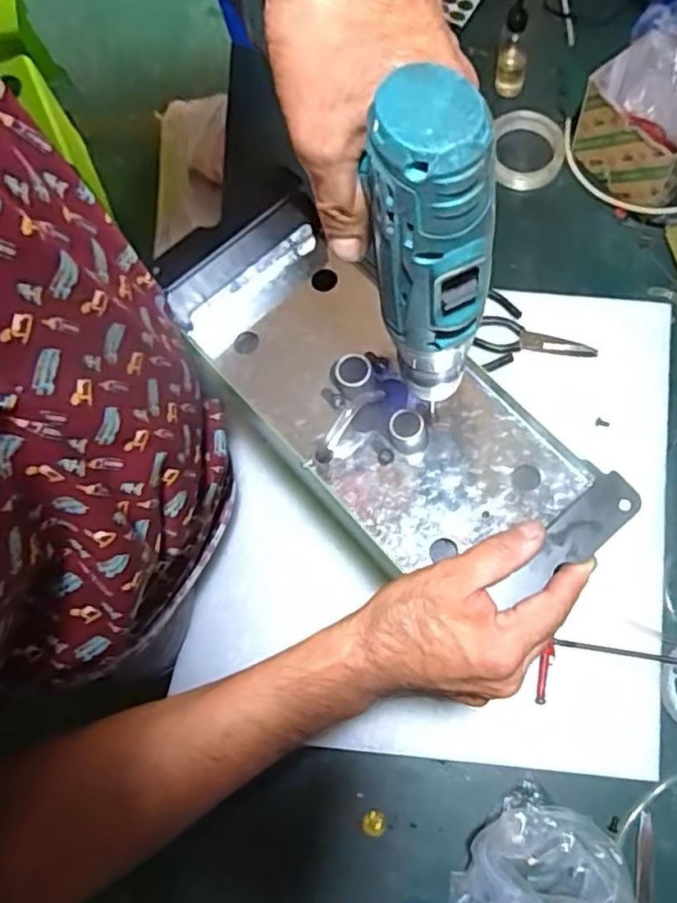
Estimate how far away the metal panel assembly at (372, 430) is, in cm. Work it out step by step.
Endpoints: (188, 267), (556, 572)
Real span ≈ 33.7 cm
Apparent span = sqrt((556 - 188)^2 + (572 - 267)^2) = 478 px
Focal length ≈ 630 px
Distance = focal length * real span / apparent span = 630 * 33.7 / 478 = 44.4 cm
